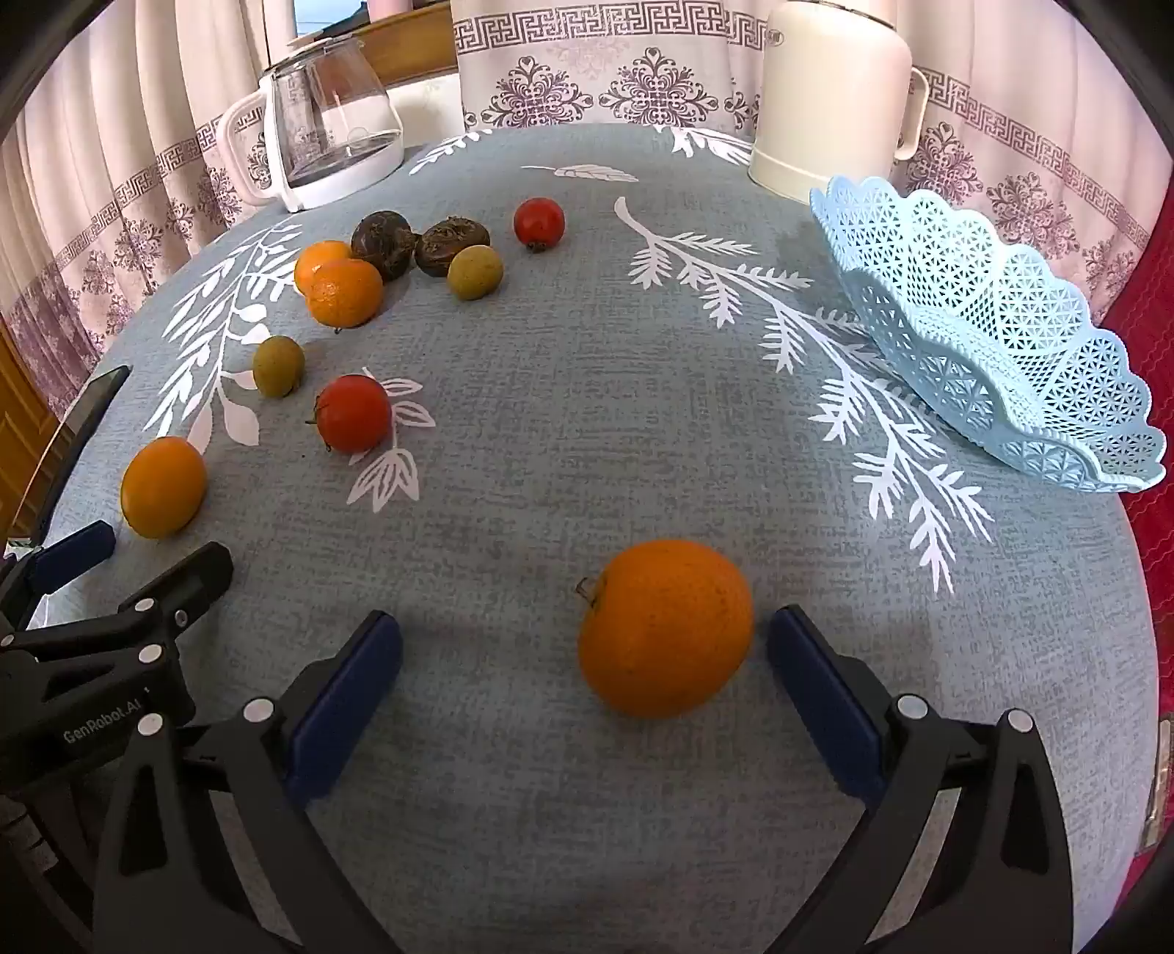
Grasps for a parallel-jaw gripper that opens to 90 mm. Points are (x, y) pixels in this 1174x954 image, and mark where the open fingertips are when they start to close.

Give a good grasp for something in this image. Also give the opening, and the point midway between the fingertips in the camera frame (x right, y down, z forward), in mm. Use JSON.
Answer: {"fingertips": [[420, 306], [528, 258]], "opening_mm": 59, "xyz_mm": [-51, -97, 196]}

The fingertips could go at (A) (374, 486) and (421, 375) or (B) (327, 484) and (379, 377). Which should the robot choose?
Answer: B

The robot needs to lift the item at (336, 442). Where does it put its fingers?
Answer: [[304, 463], [416, 390]]

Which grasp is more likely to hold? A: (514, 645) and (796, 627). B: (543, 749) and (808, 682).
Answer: A

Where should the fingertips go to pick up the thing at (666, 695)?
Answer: [[548, 594], [776, 678]]

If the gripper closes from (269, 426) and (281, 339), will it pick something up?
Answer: Yes

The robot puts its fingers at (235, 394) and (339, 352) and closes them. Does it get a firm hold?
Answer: Yes

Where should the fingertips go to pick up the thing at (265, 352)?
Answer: [[244, 407], [324, 343]]

